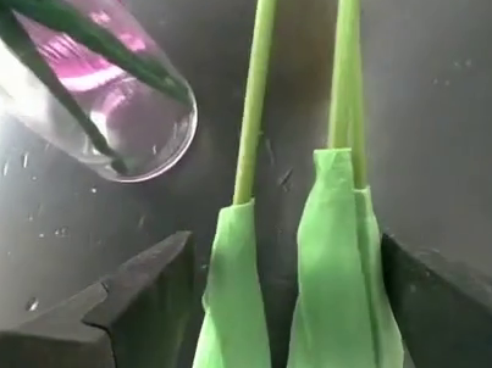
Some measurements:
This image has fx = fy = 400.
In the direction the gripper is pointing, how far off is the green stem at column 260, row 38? 105 mm forward.
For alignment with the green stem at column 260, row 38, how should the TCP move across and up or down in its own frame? 9 mm left; 56 mm up.
